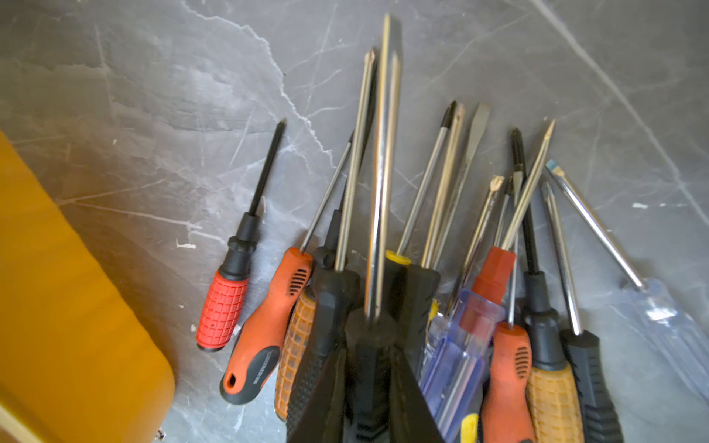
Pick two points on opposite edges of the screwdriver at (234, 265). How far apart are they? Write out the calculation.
Actual size ≈ 12.4 cm
Edges: (208, 351), (281, 120)
Apparent size = √((281 - 208)² + (351 - 120)²) = 242 px
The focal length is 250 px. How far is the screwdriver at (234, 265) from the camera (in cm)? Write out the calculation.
Distance from the camera = focal length · actual size / apparent size = 250 · 12.4 / 242 = 12.8 cm
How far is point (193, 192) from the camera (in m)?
0.144
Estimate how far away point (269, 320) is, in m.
0.128
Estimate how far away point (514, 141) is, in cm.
11.8
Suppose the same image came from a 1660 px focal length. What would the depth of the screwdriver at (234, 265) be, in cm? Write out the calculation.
Distance from the camera = focal length · actual size / apparent size = 1660 · 12.4 / 242 = 85.1 cm
